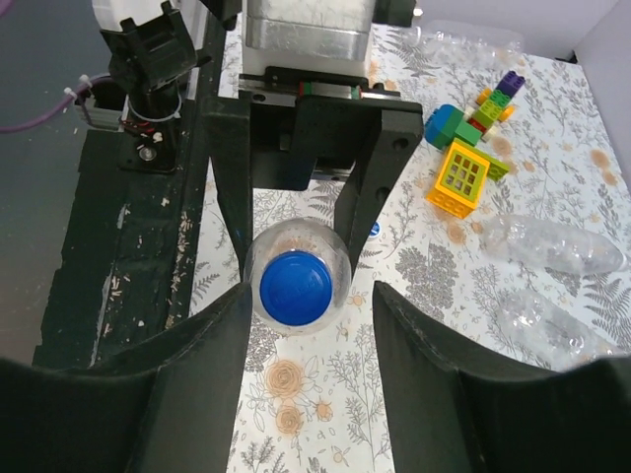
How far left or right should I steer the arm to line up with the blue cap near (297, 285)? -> 0.6 cm to the left, roughly.
